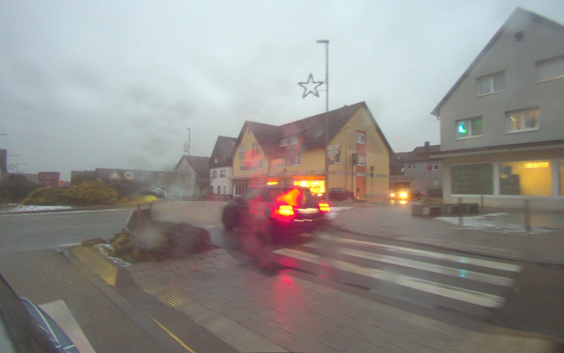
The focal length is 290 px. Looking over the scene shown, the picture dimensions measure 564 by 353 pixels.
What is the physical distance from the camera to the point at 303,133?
38.9 meters

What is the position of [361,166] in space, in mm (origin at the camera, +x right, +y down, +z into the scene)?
(10610, -1111, 37145)

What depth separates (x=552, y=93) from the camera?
17.3m

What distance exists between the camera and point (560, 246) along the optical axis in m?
6.52

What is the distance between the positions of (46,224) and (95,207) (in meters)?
4.65

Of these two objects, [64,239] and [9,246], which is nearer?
[9,246]

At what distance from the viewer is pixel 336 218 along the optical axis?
7.29 meters

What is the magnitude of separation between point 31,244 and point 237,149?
4465 centimetres

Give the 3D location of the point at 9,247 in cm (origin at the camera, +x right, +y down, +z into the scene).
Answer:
(-609, 159, 667)

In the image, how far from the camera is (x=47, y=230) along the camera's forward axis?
30.2 ft

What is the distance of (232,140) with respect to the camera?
2415 inches

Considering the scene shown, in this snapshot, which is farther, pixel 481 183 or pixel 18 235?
pixel 481 183

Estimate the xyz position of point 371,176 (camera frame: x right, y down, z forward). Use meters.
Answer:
(12.15, 0.19, 38.05)

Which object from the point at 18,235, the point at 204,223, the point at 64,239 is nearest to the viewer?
the point at 64,239

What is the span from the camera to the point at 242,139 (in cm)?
4995

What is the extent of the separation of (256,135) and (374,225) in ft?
123

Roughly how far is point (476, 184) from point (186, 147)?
28.5m

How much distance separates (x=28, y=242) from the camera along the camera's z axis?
24.0 ft

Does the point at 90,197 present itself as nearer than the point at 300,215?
No

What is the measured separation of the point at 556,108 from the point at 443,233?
51.0 feet

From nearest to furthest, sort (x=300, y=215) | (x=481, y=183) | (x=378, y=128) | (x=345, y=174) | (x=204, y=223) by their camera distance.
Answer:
(x=300, y=215) < (x=204, y=223) < (x=481, y=183) < (x=345, y=174) < (x=378, y=128)

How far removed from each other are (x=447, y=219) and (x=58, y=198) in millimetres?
17930

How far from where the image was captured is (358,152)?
36.7 metres
